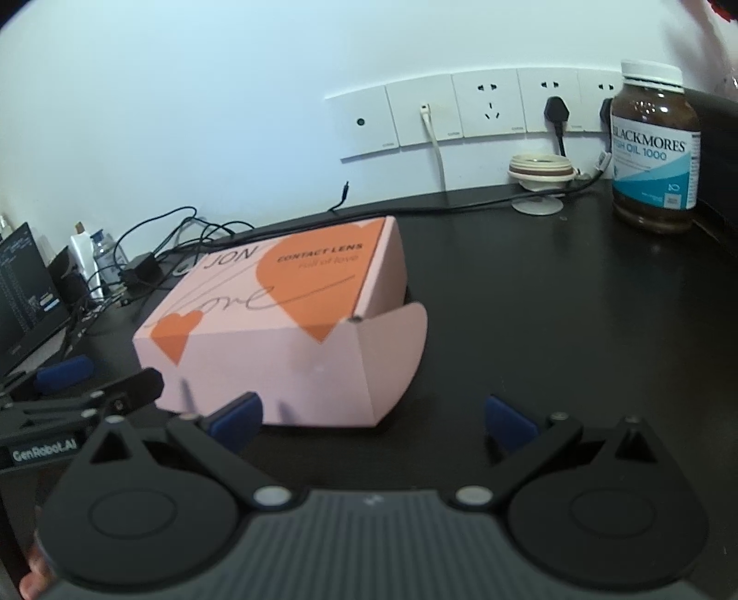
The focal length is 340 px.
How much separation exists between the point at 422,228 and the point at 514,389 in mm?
226

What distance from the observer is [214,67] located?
36.8cm

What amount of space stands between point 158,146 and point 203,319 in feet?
1.581

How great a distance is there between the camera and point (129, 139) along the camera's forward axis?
0.449 meters

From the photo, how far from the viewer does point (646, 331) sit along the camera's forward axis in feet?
0.538

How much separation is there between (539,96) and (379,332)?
0.394 metres

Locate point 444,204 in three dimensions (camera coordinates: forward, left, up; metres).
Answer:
(0.391, -0.089, 0.133)

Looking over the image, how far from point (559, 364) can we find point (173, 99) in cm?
61.5

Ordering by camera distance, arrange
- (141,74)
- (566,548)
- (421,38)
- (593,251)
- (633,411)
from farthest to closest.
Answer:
(141,74) > (421,38) > (593,251) > (633,411) > (566,548)

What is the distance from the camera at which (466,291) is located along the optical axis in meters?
0.247

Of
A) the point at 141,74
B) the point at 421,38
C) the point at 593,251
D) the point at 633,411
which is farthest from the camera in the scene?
the point at 141,74

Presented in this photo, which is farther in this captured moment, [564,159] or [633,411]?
[564,159]

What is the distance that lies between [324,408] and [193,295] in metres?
0.130

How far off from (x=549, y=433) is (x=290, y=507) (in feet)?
0.215

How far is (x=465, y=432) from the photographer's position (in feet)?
0.514

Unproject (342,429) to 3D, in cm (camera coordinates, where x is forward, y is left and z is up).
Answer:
(17.7, 1.5, -6.2)

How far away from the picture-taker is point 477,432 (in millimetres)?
154

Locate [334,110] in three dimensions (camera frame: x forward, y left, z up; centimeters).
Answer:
(39.6, 4.8, 27.2)

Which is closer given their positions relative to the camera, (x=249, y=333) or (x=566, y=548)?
(x=566, y=548)

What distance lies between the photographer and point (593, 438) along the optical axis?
0.074 metres

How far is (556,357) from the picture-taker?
174mm

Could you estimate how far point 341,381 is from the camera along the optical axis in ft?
0.526
